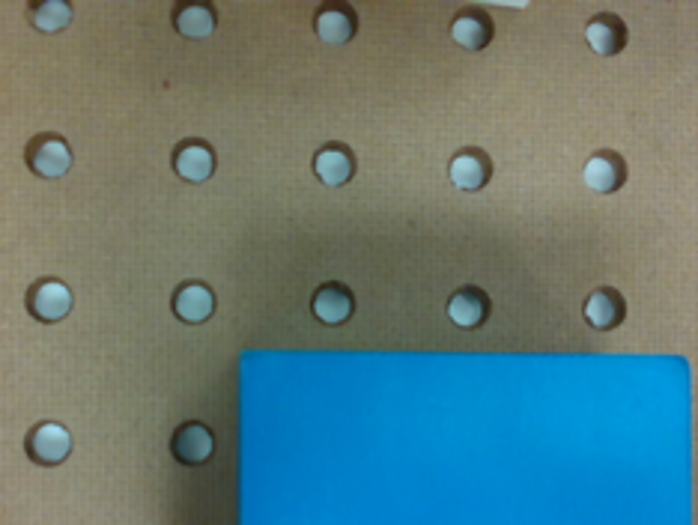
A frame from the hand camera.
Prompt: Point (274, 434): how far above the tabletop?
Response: 3.5 cm

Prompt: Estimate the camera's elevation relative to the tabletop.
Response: 16.6 cm

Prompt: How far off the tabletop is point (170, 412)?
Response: 0.0 cm

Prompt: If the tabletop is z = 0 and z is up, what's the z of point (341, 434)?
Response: 3.5 cm

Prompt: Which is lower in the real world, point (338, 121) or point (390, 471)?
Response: point (338, 121)

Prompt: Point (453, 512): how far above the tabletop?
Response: 3.7 cm

